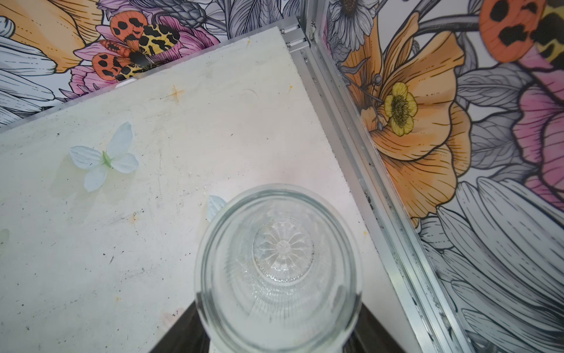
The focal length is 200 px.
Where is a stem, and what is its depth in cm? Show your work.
Pixel: (465, 22)
Opposite edges: (419, 27), (478, 22)
Apparent span = sqrt((478 - 419)^2 + (27 - 22)^2) = 59 px
Real span ≈ 5.2 cm
Depth = focal length * real span / apparent span = 200 * 5.2 / 59 = 17.6 cm
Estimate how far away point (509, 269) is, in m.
0.195
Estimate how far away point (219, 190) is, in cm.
29.3
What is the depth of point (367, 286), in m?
0.258
